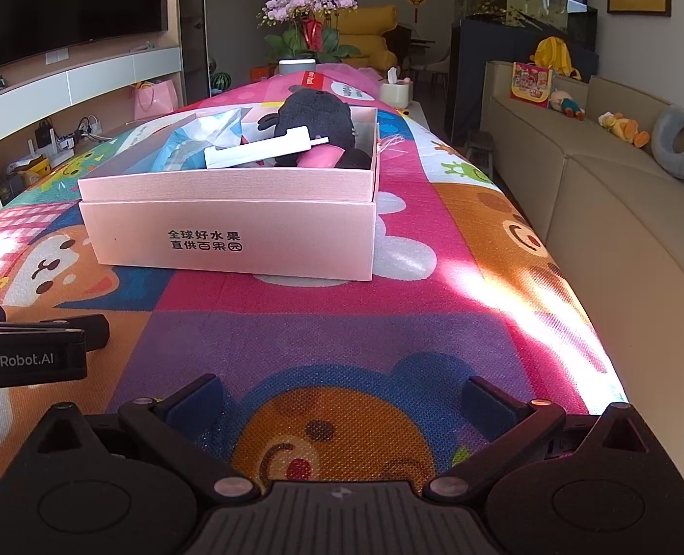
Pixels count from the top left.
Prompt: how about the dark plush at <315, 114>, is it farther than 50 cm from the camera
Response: No

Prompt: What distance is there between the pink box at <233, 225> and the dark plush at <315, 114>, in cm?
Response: About 14.2 cm

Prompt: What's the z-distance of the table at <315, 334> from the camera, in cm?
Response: About 18.1 cm

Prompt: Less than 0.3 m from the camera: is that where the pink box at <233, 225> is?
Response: Yes

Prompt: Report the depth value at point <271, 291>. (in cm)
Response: About 20.8 cm

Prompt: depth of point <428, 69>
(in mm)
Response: About 3404 mm

